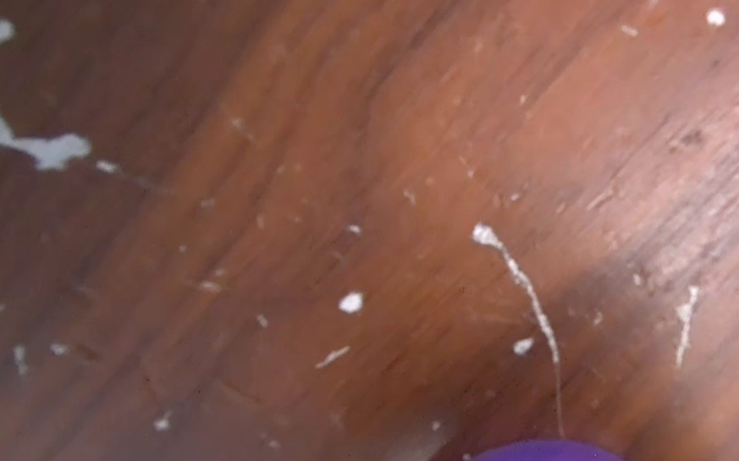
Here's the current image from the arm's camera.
From the camera, how far is point (202, 44)?
a: 7.7 inches
b: 3.6 inches
Answer: b: 3.6 inches
What's the camera's distance to point (658, 271)?
a: 7.0 inches
b: 2.4 inches
c: 3.4 inches
d: 4.9 inches
Answer: c: 3.4 inches
What depth would a depth sensor at the camera report for point (603, 262)?
a: 1.2 inches
b: 3.4 inches
c: 2.0 inches
d: 0.7 inches
Answer: b: 3.4 inches
What's the distance to point (466, 128) from the camera position?
a: 3.4 inches
b: 1.6 inches
Answer: a: 3.4 inches
